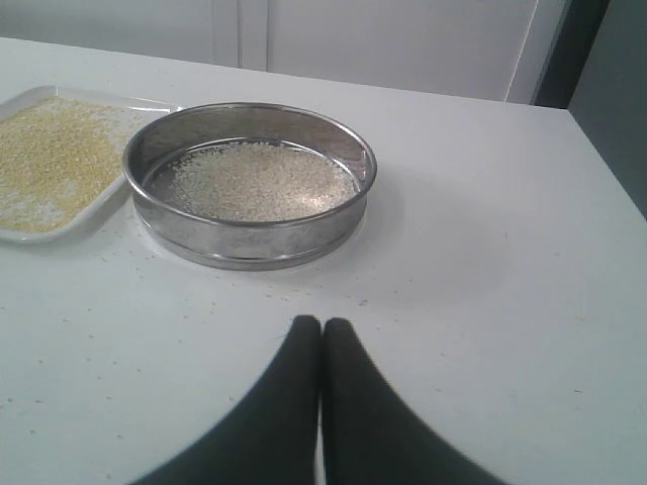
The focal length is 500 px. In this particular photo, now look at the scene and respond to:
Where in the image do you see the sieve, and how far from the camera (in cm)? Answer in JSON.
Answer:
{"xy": [244, 237], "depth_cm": 34.6}

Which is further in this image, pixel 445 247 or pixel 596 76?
pixel 596 76

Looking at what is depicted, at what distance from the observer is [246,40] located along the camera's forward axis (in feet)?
3.451

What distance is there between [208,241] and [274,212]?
8.2cm

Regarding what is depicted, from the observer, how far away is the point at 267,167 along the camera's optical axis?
477mm

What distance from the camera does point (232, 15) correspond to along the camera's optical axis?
1.026 m

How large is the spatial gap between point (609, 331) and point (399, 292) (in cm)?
14.7

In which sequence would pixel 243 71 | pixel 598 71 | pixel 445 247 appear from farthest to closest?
pixel 598 71
pixel 243 71
pixel 445 247

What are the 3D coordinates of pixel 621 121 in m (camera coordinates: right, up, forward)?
(0.493, 0.165, 0.829)

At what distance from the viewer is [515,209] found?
0.470 metres

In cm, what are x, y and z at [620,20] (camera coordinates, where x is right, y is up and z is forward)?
(51.9, 35.0, 87.5)

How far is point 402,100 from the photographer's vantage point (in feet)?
2.164

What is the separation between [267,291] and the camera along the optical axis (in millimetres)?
356

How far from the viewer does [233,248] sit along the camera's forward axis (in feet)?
1.154

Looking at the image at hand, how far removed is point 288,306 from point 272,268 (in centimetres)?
3.7

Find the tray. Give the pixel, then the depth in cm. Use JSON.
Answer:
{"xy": [61, 235], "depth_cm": 37.7}

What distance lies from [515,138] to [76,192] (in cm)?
47.2

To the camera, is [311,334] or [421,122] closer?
[311,334]

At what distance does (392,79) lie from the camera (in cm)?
107.1
